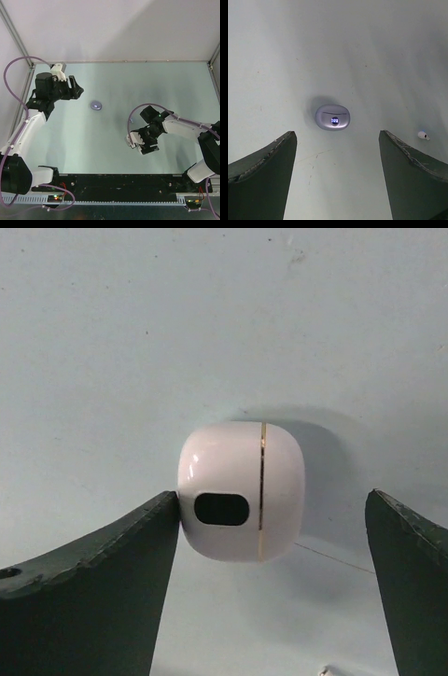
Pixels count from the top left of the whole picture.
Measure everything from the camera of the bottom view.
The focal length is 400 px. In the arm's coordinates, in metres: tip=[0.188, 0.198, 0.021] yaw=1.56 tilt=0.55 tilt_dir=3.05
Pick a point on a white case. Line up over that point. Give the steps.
White case: pixel (238, 494)
Going straight down, the gripper lands at: (271, 500)
Offset right in the picture ≈ -0.011 m
Offset up in the picture ≈ 0.009 m
Picture right, in the arm's axes = (cos(yaw), sin(yaw)) = (cos(1.56), sin(1.56)) = (0.011, 1.000)
Picture up, in the arm's axes = (-sin(yaw), cos(yaw)) = (-1.000, 0.011)
Move = offset right × picture right + offset up × picture up = -0.011 × (0.011, 1.000) + 0.009 × (-1.000, 0.011) = (-0.009, -0.011) m
New position = tip + move = (0.188, 0.198) + (-0.009, -0.011) = (0.179, 0.187) m
Distance to move = √((-0.009)² + (-0.011)²) = 0.014 m
Lined up before the move (within 0.02 m)? 0.014 < 0.02, so yes
